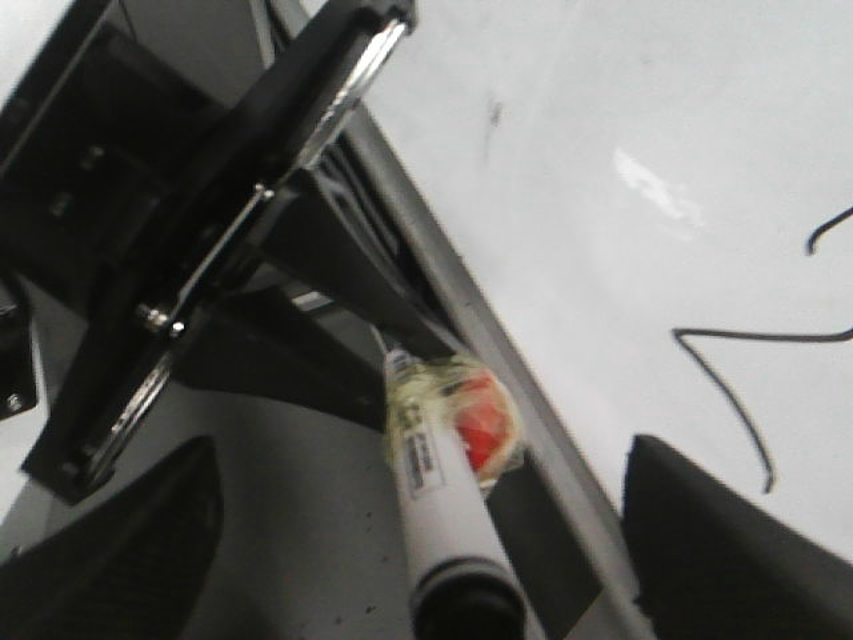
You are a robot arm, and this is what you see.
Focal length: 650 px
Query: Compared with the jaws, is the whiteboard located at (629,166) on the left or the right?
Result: right
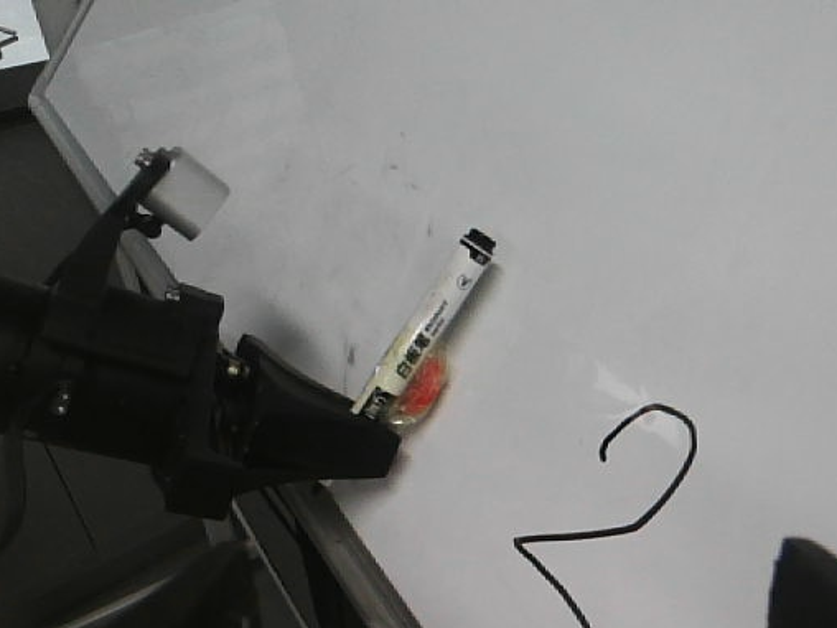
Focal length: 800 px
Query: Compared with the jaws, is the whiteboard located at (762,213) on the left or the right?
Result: right
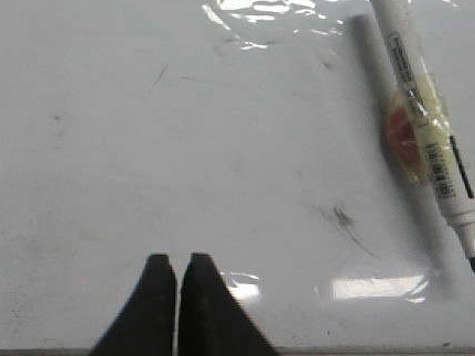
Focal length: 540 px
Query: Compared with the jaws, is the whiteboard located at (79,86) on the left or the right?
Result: left
